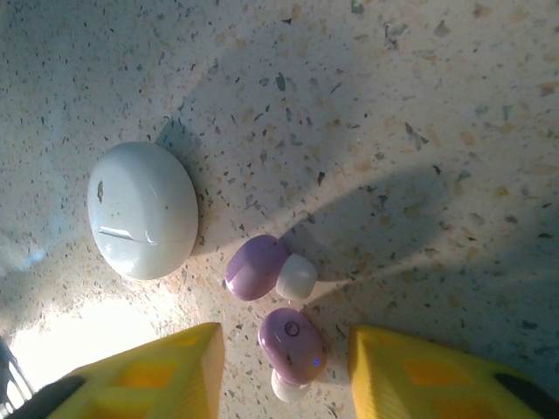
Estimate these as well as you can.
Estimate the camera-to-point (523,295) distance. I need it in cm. 7.0 centimeters.
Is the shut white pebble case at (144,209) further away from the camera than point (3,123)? No.
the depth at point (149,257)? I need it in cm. 11.0 centimeters.
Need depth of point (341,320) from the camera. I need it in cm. 9.5 centimeters.
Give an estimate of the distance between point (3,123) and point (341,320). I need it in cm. 24.2 centimeters.
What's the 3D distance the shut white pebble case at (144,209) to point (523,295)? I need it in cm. 10.1 centimeters.
